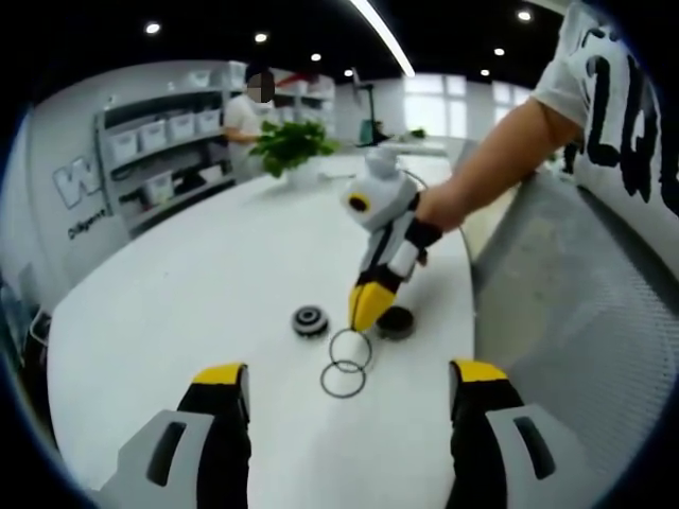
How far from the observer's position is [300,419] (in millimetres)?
164

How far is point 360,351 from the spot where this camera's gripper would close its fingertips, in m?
0.120

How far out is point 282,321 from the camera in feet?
0.896

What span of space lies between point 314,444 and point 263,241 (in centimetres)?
42.5

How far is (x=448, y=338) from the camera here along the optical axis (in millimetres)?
227

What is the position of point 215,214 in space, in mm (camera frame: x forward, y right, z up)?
(725, -480, 169)

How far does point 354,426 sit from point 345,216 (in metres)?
0.473

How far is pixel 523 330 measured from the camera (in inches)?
7.17

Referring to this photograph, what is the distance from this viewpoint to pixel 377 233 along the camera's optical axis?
281 mm

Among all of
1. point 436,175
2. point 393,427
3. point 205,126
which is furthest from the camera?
point 205,126

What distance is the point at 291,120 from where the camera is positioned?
9.811ft

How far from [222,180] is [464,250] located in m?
2.488

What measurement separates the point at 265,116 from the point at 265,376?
1.825 meters

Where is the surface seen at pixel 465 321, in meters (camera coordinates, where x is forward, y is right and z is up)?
(0.244, 0.148, -0.076)

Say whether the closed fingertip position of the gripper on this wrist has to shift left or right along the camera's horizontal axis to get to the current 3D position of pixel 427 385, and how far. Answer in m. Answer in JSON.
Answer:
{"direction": "right", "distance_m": 0.075}

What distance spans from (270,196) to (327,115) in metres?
3.934

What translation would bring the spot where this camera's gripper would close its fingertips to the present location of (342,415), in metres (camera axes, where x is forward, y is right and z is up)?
(0.052, -0.007, -0.080)

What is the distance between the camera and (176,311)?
0.292 meters

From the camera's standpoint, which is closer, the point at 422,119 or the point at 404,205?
the point at 404,205

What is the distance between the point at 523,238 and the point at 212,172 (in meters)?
2.770

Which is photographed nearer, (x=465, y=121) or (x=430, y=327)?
(x=430, y=327)

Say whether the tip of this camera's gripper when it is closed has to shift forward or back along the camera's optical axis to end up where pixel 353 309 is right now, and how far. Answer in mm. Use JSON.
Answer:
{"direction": "forward", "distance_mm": 106}

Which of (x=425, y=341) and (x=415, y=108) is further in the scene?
(x=415, y=108)

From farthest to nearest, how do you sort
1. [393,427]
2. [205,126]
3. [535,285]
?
[205,126] > [535,285] > [393,427]

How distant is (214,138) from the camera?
2076 mm

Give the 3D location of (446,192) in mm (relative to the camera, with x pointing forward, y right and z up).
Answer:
(250, 124, 84)

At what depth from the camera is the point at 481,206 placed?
10.22 inches
